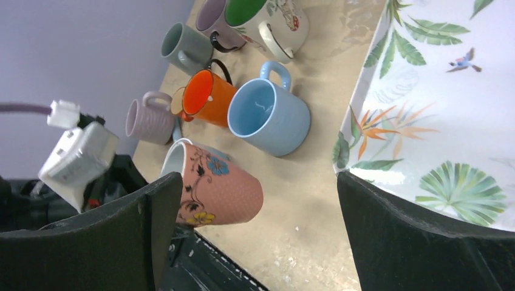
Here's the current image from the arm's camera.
Can you tell me which way the gripper should slide sideways to line up with the looped handle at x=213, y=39?
(A) left (B) right
A
Taking the looped handle as the reference, is the leaf-printed tray at x=424, y=142 closer or farther from the camera's point of view?
(A) closer (B) farther
A
quick one: does the looped handle move right or left to get to the leaf-printed tray at x=424, y=142?
(A) left (B) right
B
On the image's horizontal axis, does the blue mug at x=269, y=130 fall left or right of the leaf-printed tray at x=424, y=142?
(A) left (B) right
A
in the photo, does the leaf-printed tray at x=424, y=142 have to go down or up to get to the looped handle?
(A) down (B) up
B
